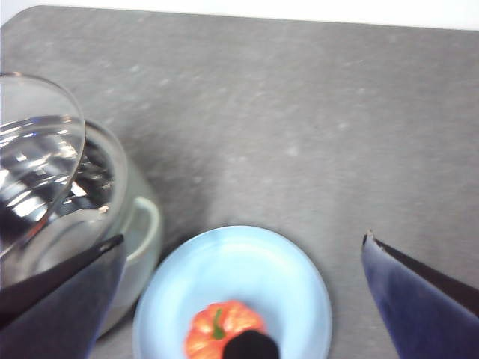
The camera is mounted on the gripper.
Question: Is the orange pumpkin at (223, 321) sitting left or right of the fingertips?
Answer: Should be left.

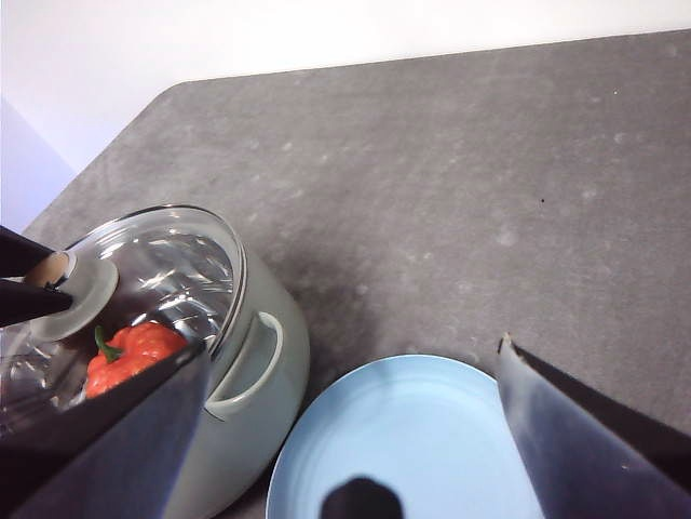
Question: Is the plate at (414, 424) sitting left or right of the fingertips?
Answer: Should be right.

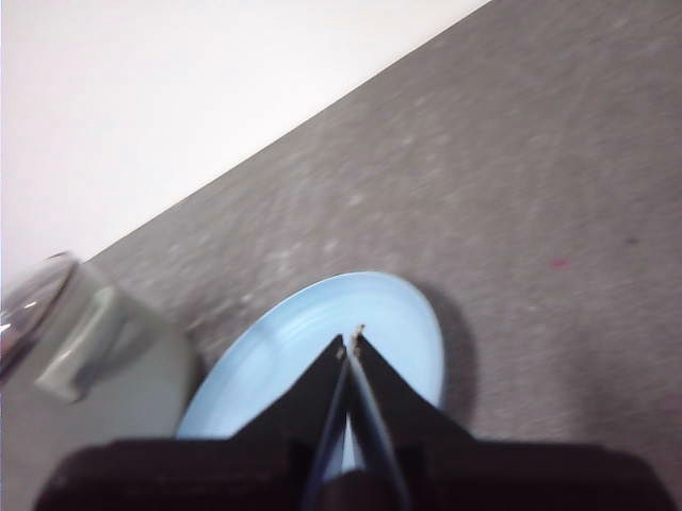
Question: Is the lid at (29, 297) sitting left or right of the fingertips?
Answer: Should be left.

